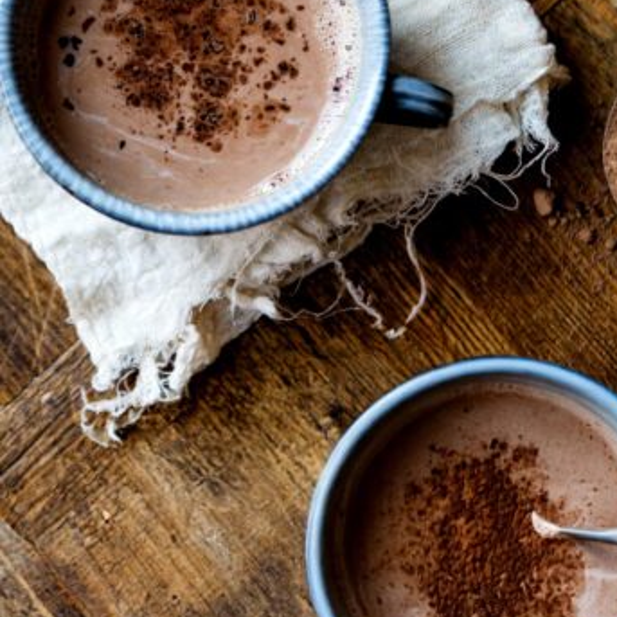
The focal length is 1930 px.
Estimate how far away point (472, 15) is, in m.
0.520
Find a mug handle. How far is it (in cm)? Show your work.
Position in the image: (414, 103)
Endpoints: (382, 98), (452, 107)
Size in the image = √((452 − 382)² + (107 − 98)²) = 71 px
Actual size ≈ 1.8 cm
Distance = focal length × actual size ÷ size in the image = 1930 × 1.8 ÷ 71 = 48.9 cm
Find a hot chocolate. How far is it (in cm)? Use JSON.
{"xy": [195, 44], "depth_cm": 49.7}
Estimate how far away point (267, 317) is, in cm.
53.8
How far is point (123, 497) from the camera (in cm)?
53.9
